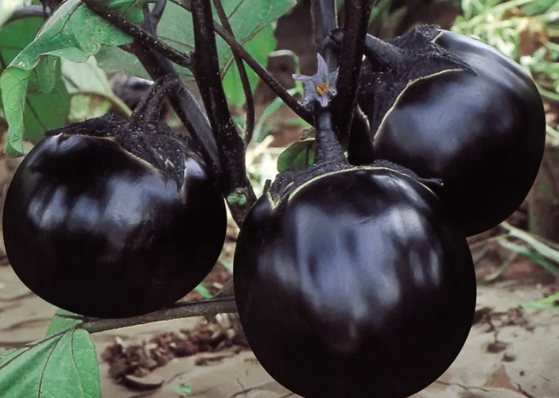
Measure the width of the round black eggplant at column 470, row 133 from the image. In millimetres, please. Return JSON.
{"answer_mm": 114}

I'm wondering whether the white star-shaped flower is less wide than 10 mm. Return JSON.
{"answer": false}

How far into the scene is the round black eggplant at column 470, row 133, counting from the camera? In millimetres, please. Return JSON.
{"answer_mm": 612}

